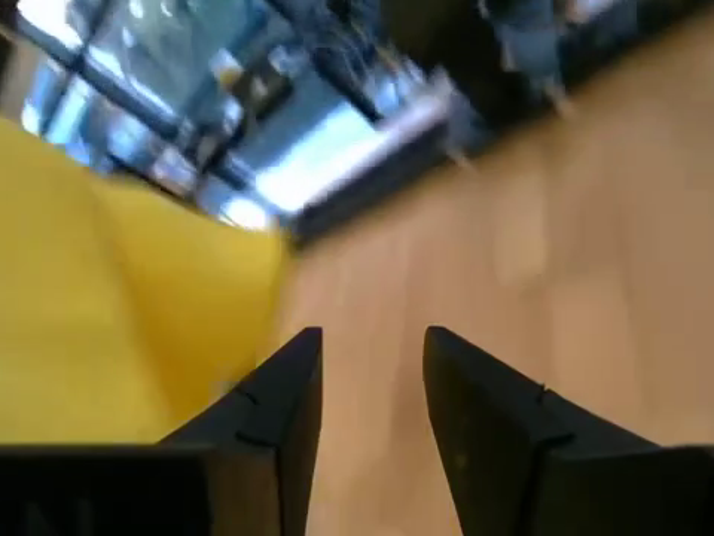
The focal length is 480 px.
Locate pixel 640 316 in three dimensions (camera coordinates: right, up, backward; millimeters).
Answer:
(167, -29, -292)

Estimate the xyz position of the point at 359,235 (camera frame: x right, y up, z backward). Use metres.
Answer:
(0.002, 0.040, -0.608)

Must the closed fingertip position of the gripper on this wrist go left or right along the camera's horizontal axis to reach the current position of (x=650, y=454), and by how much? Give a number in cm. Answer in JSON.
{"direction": "right", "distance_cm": 2.3}

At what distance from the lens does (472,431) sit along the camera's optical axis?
81 millimetres

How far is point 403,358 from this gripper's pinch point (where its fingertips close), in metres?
0.322

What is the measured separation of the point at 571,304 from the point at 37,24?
360.4 centimetres

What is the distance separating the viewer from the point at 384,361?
440 mm

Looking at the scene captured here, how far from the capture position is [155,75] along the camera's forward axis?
2.880 m

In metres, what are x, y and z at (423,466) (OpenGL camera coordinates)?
(0.047, -0.142, -0.345)

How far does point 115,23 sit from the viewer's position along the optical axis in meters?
2.739

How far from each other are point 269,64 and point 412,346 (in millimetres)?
1936

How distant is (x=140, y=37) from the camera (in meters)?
2.770

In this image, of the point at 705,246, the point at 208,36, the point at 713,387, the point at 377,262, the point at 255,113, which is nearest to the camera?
the point at 713,387

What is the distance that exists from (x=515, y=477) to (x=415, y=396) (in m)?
0.330

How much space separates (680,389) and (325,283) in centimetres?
40.9

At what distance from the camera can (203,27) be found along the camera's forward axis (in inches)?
107.02

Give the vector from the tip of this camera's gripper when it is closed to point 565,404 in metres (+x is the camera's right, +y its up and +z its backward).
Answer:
(0.027, 0.000, 0.036)

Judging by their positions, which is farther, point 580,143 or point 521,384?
point 580,143

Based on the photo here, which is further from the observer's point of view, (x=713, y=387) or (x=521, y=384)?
(x=713, y=387)

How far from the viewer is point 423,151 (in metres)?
0.576

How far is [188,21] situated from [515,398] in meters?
3.154

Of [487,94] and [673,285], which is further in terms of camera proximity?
[487,94]

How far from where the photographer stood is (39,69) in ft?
9.825

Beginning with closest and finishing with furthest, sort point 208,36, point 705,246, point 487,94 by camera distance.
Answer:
point 705,246, point 487,94, point 208,36

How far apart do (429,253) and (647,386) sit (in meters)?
0.242

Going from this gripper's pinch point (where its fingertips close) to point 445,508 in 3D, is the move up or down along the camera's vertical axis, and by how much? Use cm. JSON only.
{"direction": "down", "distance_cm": 13.7}

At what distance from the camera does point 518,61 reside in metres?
0.458
